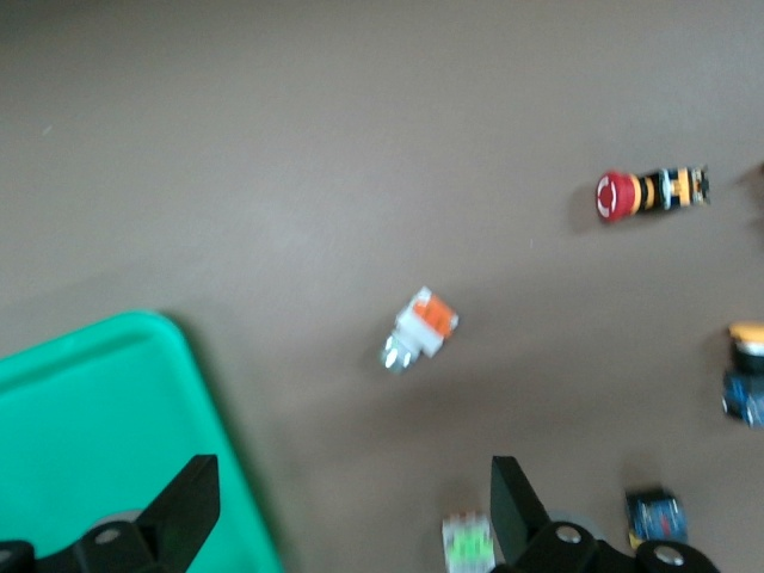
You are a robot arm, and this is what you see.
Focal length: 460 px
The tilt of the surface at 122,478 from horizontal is 1°.
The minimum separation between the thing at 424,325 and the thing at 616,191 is 14.5 centimeters.
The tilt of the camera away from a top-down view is 3°.
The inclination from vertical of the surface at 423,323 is 88°.
